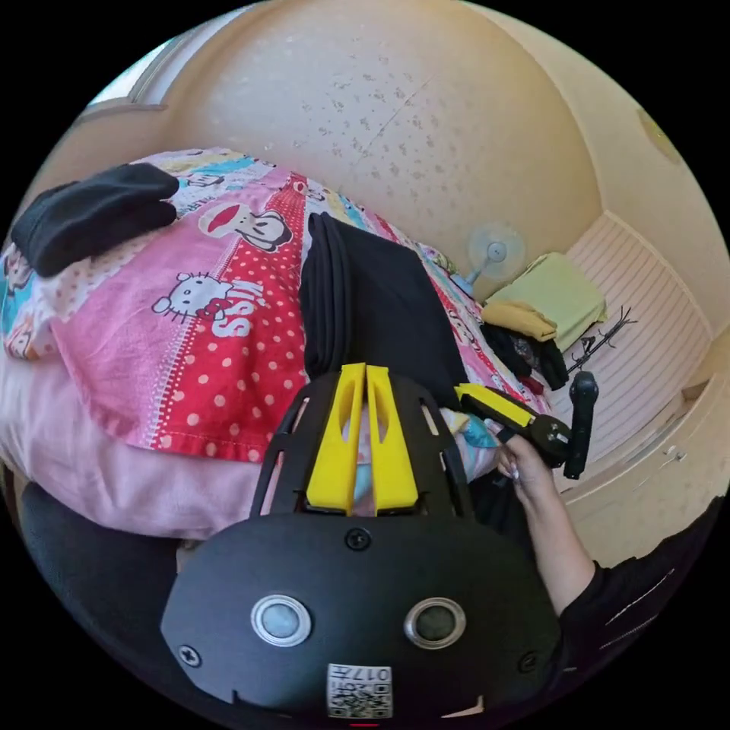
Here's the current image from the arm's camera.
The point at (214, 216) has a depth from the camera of 275 mm.
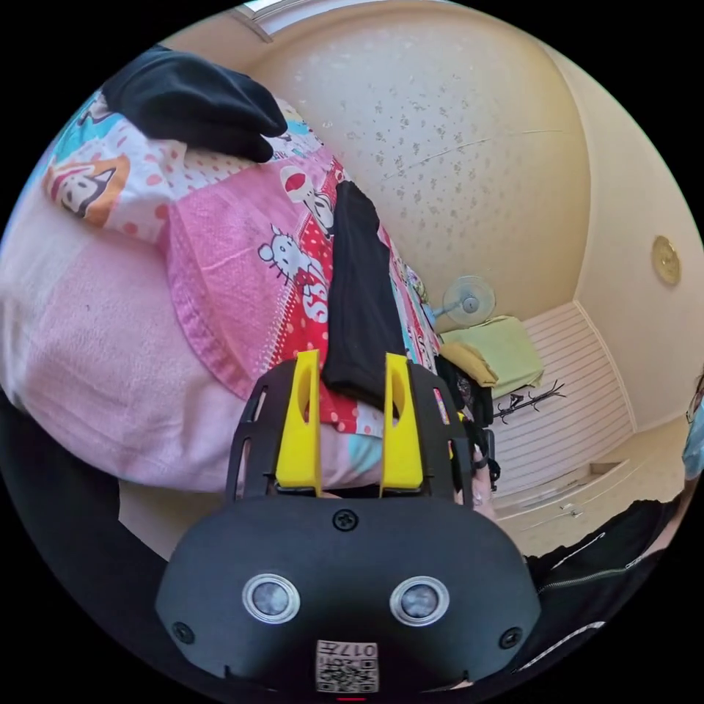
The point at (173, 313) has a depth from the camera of 83 mm.
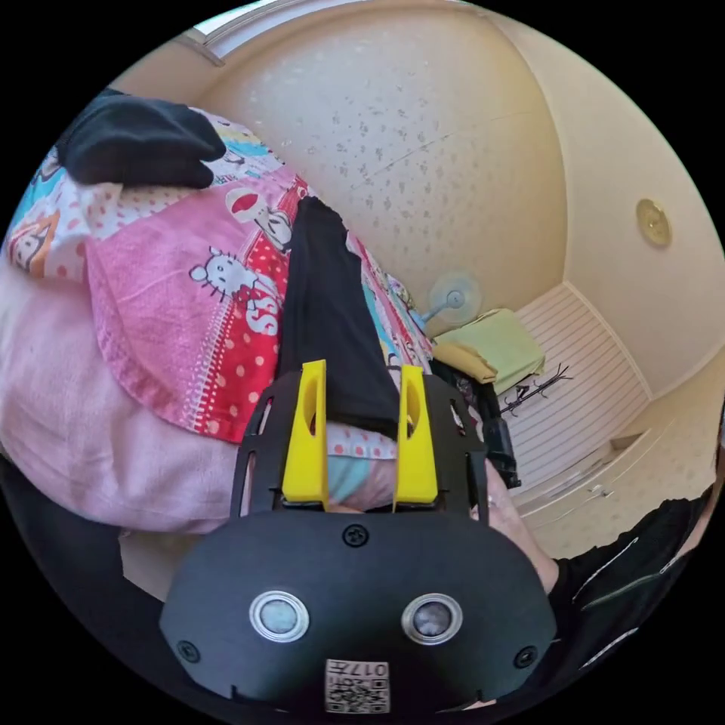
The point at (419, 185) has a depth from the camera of 1131 mm.
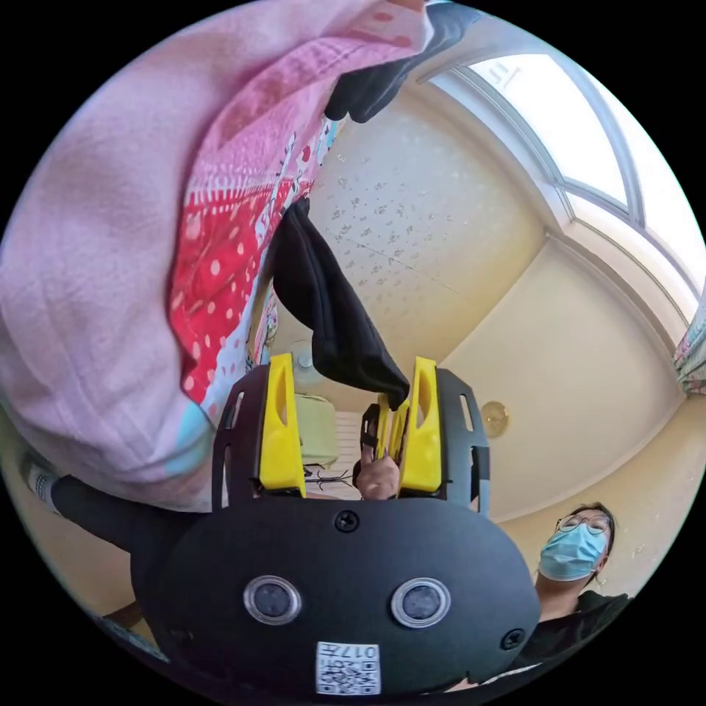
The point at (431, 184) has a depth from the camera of 1131 mm.
